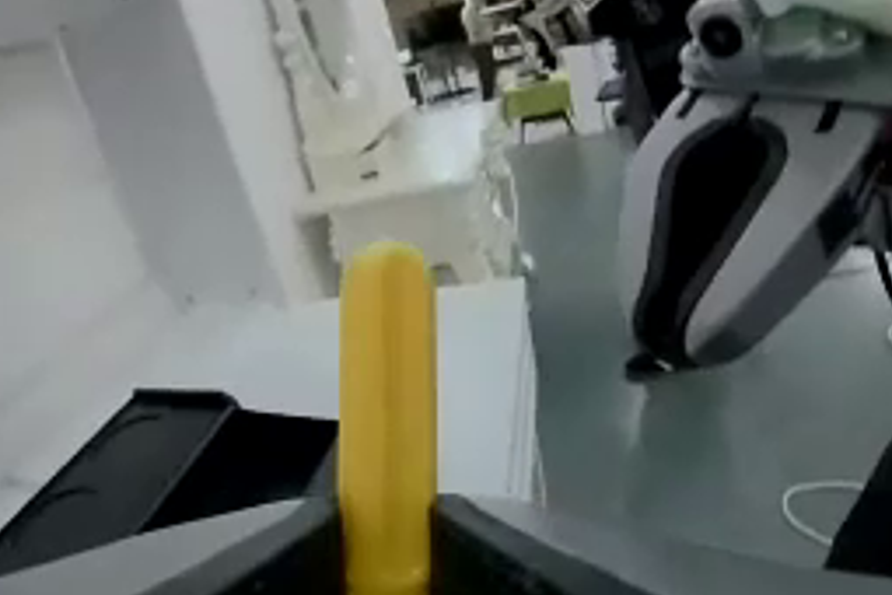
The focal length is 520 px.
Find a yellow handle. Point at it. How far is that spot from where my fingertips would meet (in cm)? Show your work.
Where the fingertips would meet: at (430, 487), depth ≈ 11.0 cm
Yellow handle: at (383, 288), depth ≈ 10.9 cm
Ahead = object depth − fingertip depth = 10.9 − 11.0 = -0.1 cm
Right of the fingertips ≈ -1.0 cm
Down from the fingertips ≈ -4.4 cm
Total distance = √(ahead² + right² + down²) = √((-0.1)² + (-1.0)² + (-4.4)²) = 4.5 cm
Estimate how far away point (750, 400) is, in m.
1.405
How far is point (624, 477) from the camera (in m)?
1.319
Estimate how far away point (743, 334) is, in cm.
14.5
